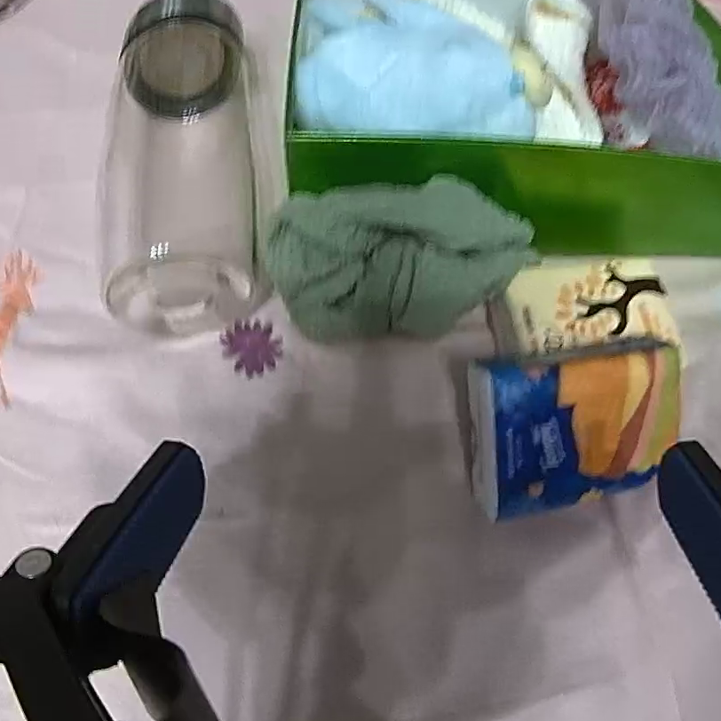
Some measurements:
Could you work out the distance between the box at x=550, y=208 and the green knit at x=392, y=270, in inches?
2.7
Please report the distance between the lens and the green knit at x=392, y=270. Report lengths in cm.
19.8
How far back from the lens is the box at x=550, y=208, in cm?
21.5
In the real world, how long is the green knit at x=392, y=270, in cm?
9.9
